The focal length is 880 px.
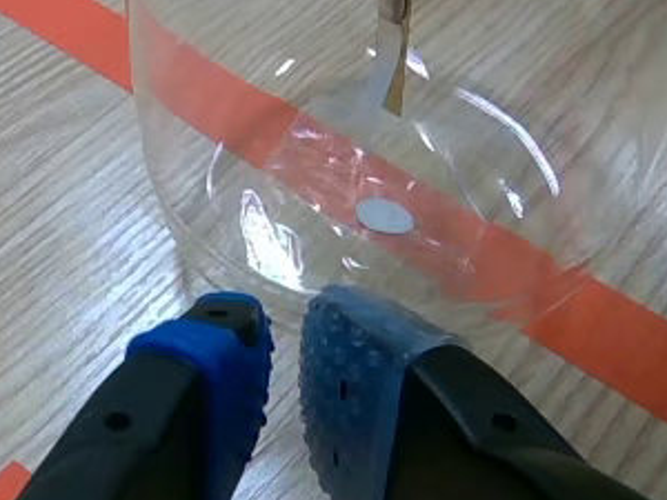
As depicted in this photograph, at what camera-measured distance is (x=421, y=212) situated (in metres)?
0.187

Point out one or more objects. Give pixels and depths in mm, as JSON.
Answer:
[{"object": "flask", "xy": [432, 54], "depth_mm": 222}]

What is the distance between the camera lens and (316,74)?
0.216 meters

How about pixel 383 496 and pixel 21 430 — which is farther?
pixel 21 430

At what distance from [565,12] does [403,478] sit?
0.162 m

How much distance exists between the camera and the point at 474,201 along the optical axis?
0.190 metres

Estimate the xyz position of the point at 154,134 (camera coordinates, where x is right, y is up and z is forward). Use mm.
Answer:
(-42, 27, 202)

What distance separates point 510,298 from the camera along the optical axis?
0.577 ft

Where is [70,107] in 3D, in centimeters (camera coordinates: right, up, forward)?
(-6.5, 3.5, 21.2)

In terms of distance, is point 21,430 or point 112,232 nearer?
point 21,430

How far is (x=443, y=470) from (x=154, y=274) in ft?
0.328

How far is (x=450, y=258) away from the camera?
18.1cm

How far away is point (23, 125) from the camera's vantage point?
20.9 cm

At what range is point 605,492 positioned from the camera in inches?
3.15

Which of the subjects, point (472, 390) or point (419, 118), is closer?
point (472, 390)

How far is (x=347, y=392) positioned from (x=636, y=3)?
0.536 feet

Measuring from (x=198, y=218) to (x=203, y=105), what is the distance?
1.38 inches

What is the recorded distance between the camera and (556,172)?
19.7 centimetres
